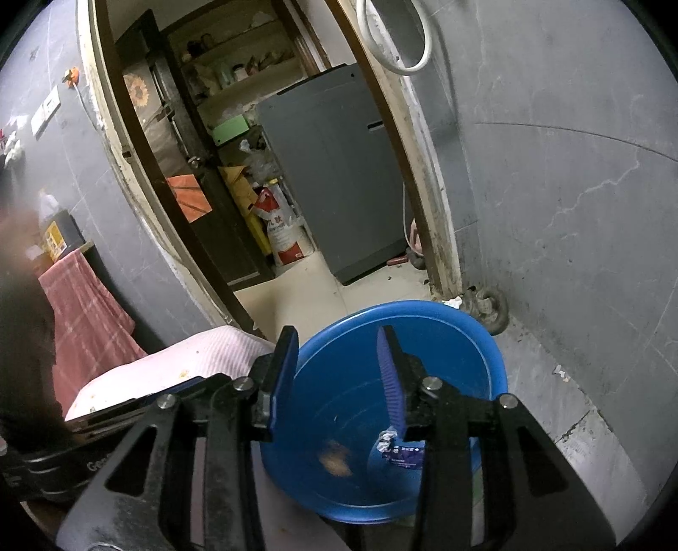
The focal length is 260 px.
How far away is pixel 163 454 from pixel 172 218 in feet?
2.437

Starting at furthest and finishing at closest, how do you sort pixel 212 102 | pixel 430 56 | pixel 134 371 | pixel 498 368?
pixel 212 102 > pixel 430 56 > pixel 134 371 > pixel 498 368

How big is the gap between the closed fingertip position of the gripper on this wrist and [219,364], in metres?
0.180

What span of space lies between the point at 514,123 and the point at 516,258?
0.350 m

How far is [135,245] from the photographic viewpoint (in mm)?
562

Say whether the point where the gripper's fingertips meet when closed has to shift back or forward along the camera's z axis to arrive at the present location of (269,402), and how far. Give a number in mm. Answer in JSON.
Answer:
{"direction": "back", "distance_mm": 59}

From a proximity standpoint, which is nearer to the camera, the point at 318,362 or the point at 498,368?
the point at 498,368

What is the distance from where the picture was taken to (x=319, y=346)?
1.146ft

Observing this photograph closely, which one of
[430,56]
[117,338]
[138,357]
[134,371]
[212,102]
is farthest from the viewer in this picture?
[212,102]

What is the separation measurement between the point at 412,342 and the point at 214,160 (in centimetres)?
144.2

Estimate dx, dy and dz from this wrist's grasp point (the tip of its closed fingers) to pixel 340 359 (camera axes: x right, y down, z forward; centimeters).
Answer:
(0.9, 9.3, 23.2)

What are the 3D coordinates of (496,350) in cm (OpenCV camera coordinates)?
(15.3, 7.7, 20.3)

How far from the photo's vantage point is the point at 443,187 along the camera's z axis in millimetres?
636

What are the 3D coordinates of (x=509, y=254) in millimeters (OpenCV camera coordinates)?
(475, -40, 588)

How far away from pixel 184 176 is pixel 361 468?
149.0 centimetres

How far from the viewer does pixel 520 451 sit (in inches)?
1.67

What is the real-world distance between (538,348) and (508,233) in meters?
0.344

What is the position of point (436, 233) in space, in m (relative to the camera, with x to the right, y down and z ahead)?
(0.305, -0.107, 0.729)

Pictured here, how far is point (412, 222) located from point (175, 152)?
4.233ft

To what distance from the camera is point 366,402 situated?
39.8cm

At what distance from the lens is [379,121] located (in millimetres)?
890

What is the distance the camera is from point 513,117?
35.4 cm

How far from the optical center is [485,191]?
581 millimetres

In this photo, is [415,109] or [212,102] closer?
[415,109]

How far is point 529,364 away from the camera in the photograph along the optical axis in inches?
20.95

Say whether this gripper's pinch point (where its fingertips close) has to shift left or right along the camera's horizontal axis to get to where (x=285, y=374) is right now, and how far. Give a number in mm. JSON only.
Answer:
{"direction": "left", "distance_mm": 18}

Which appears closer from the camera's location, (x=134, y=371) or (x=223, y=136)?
(x=134, y=371)
